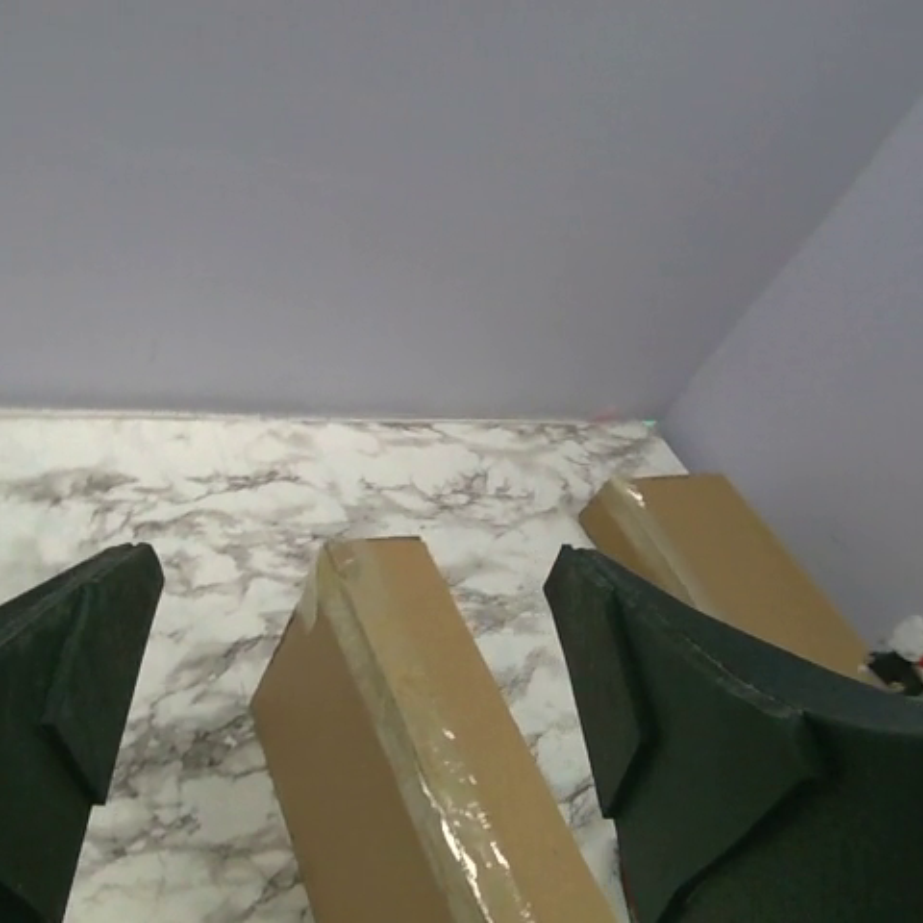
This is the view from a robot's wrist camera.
| the box at <422, 816> left or right of hand | right |
| the box at <422, 816> z-depth | 13.0 inches |
